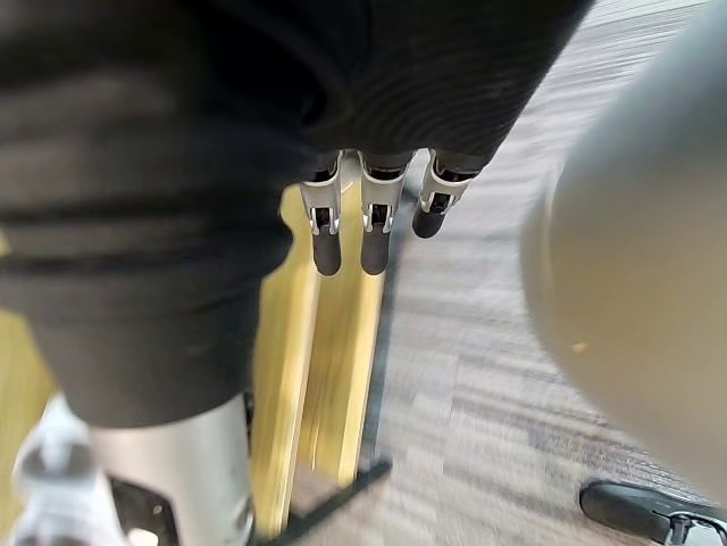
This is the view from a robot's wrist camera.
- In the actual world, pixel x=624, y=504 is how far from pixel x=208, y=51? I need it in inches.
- approx. 24.9 inches
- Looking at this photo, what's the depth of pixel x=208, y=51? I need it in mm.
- approx. 37 millimetres
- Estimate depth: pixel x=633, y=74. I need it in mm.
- approx. 483 millimetres
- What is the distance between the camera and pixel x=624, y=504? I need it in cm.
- approx. 44.4 centimetres
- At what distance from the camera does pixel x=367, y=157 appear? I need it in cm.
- approx. 10.1 centimetres
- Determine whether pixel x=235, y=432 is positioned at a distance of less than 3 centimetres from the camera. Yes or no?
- no
